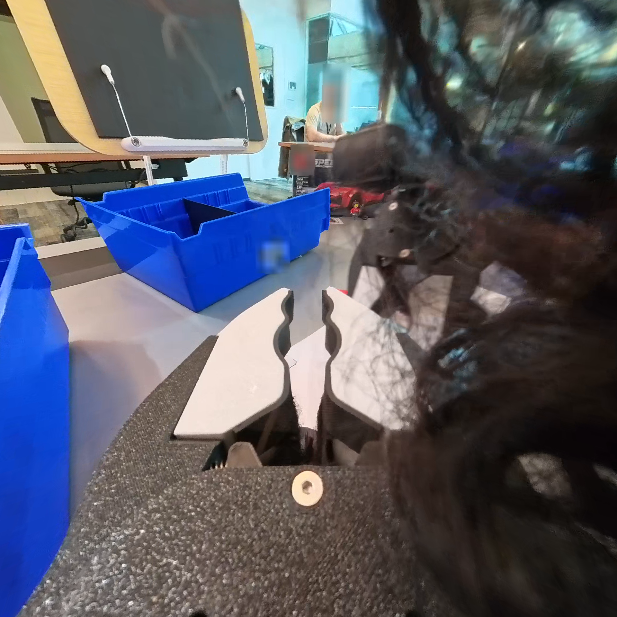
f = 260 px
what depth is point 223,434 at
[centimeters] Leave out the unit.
6.3
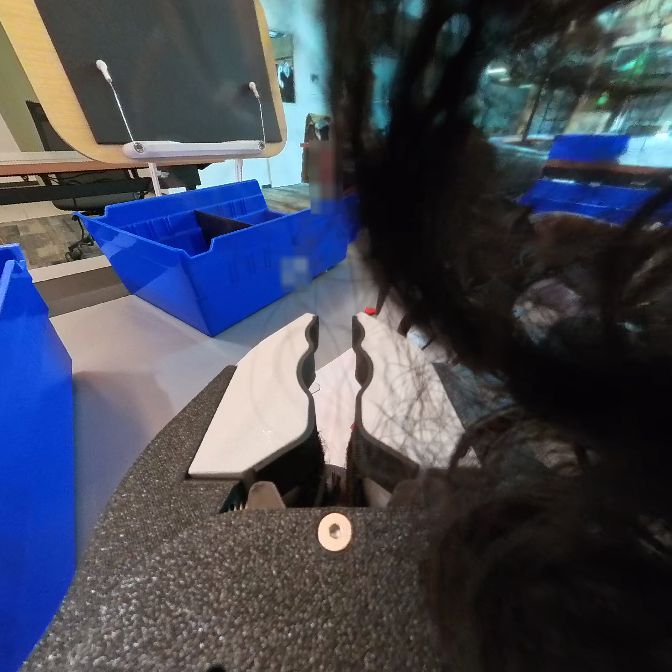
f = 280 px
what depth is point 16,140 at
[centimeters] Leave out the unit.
345.0
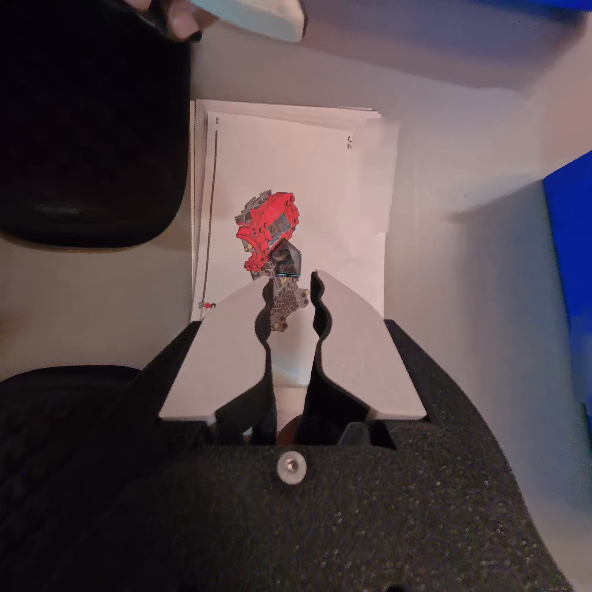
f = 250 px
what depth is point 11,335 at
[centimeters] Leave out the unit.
16.0
